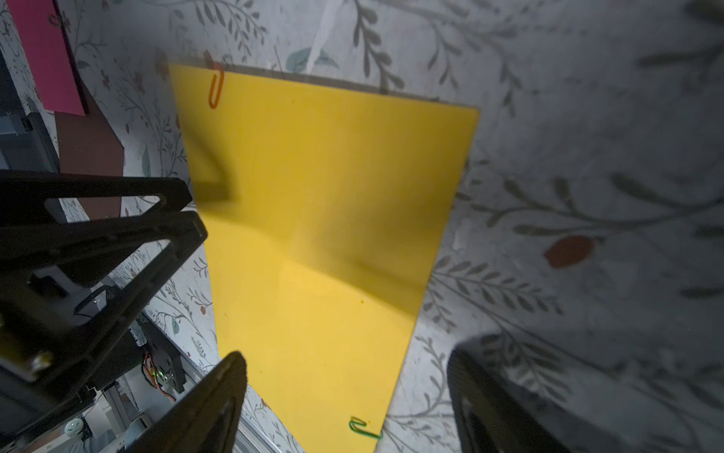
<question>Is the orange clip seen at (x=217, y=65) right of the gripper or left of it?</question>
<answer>Left</answer>
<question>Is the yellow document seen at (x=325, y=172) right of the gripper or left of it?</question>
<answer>Left</answer>
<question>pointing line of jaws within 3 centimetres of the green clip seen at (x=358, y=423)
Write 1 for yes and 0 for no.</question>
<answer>0</answer>
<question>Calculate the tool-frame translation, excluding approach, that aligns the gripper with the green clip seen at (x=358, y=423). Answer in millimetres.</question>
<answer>Right 3 millimetres; down 66 millimetres</answer>
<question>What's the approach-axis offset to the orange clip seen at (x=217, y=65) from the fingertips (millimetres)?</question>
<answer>73 millimetres</answer>
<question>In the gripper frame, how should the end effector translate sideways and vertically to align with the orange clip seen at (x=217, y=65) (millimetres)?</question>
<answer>Left 64 millimetres; up 96 millimetres</answer>
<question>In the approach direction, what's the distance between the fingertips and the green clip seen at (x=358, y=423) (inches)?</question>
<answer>0.6 inches</answer>
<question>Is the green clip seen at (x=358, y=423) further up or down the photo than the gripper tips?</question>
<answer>Down</answer>
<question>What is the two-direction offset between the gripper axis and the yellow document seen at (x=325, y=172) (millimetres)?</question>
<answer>Left 11 millimetres; up 59 millimetres</answer>
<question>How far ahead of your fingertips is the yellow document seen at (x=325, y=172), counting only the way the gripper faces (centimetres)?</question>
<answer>3.6 centimetres</answer>
